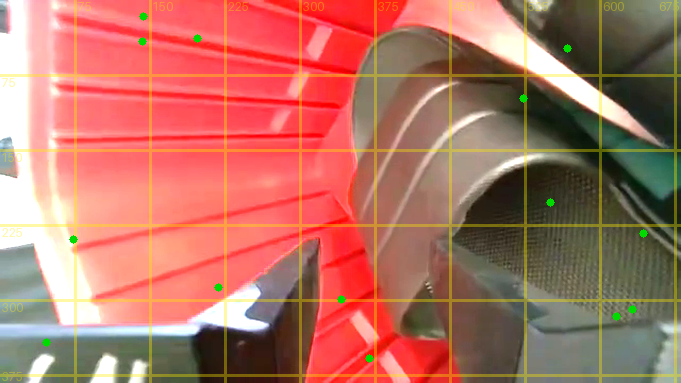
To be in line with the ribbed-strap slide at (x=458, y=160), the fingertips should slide 1.0 in right.
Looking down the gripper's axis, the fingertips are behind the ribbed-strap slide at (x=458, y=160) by 0.5 in.
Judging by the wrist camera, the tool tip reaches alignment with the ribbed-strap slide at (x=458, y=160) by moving up.
